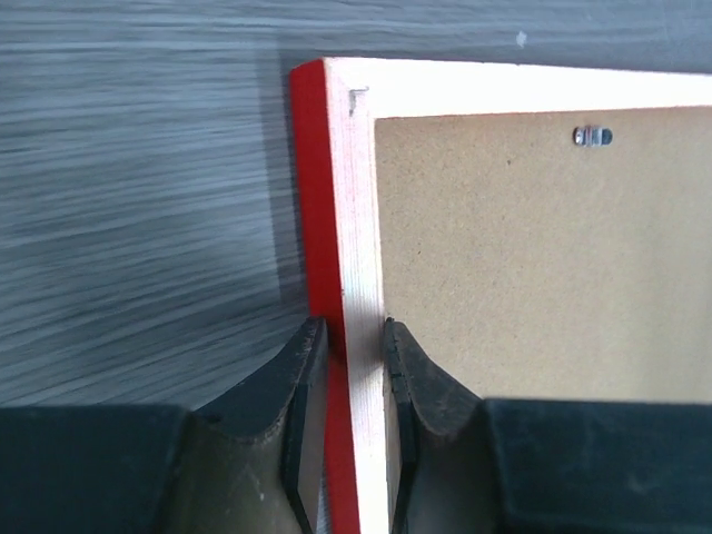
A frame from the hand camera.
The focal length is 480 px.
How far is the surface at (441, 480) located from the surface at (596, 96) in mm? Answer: 197
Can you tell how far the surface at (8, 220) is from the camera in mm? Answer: 106
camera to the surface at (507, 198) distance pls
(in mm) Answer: 187
